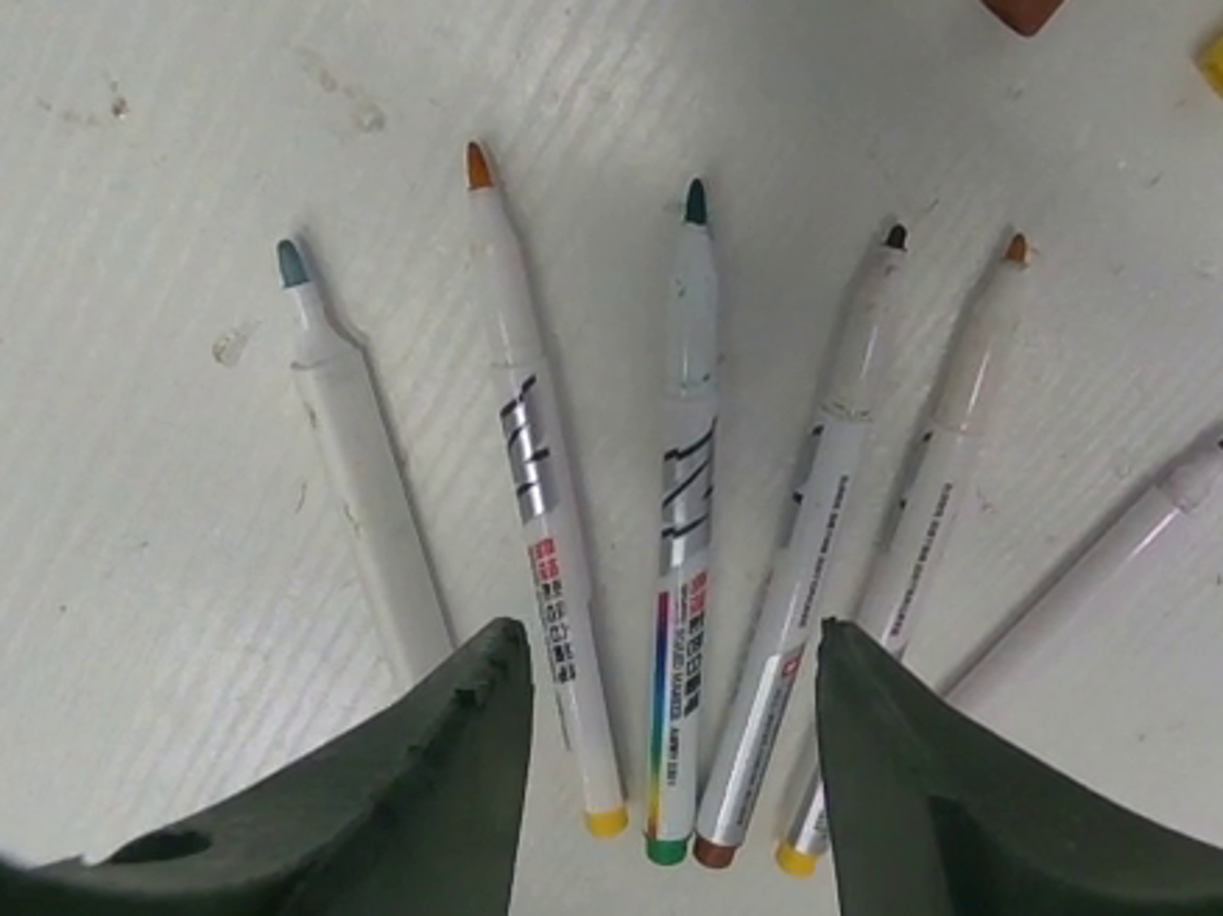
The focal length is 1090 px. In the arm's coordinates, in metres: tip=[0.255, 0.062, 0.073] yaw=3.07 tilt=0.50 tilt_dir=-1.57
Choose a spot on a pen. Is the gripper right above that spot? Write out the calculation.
Pen: at (548, 504)
Going straight down, the gripper lands at: (688, 512)
Offset right in the picture ~ -0.025 m
Offset up in the picture ~ 0.001 m
Picture right, in the arm's axes = (cos(yaw), sin(yaw)) = (cos(3.07), sin(3.07)) = (-0.997, 0.072)
Picture up, in the arm's axes = (-sin(yaw), cos(yaw)) = (-0.072, -0.997)
Move = offset right * picture right + offset up * picture up = -0.025 * (-0.997, 0.072) + 0.001 * (-0.072, -0.997) = (0.025, -0.003) m
New position = tip + move = (0.255, 0.062) + (0.025, -0.003) = (0.280, 0.059) m
Distance to move = sqrt(0.025**2 + (-0.003)**2) = 0.025 m
Lined up (within 0.02 m)? 0.025 >= 0.02, so no
